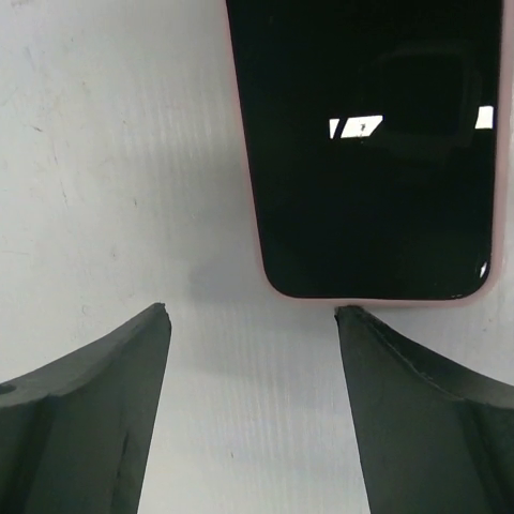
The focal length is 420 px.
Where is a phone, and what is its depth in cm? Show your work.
Location: (375, 101)
Opposite edges: (245, 152), (507, 152)
Size in the image = 507 - 245 = 262 px
Actual size: about 7.7 cm
Depth = focal length * actual size / size in the image = 420 * 7.7 / 262 = 12.3 cm
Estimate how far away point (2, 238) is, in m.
0.189
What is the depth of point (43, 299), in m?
0.194
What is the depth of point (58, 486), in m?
0.070
